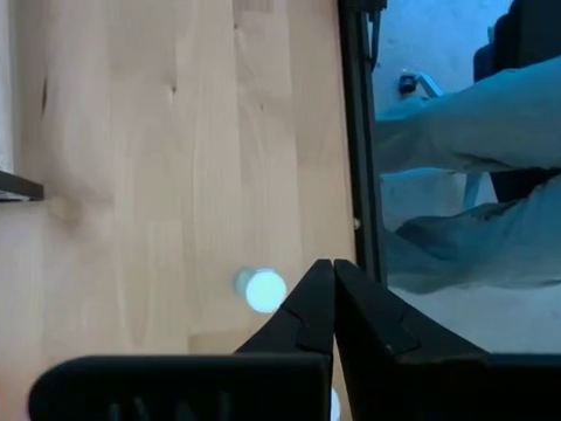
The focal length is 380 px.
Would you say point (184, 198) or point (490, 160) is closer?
point (184, 198)

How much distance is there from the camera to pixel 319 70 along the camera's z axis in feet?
1.099

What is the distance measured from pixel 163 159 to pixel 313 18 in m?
0.184

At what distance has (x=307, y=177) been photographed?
0.324 meters

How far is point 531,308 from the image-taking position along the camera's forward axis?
1374 millimetres

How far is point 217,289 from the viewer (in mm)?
294

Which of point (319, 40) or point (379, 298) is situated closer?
point (379, 298)

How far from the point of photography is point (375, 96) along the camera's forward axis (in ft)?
4.123

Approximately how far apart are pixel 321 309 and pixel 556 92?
629 millimetres

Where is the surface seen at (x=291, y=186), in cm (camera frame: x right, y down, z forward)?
(1.0, -2.0, 31.9)

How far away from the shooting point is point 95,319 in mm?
269

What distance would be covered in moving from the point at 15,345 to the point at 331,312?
10.59 inches

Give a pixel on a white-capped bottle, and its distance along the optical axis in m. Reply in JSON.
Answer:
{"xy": [262, 290], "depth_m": 0.241}

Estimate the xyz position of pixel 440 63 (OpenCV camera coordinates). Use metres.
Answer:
(0.577, -0.530, 1.346)

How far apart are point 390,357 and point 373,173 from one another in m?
0.296

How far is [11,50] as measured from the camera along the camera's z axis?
0.763 ft

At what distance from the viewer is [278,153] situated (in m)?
0.318

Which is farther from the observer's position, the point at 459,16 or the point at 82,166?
the point at 459,16
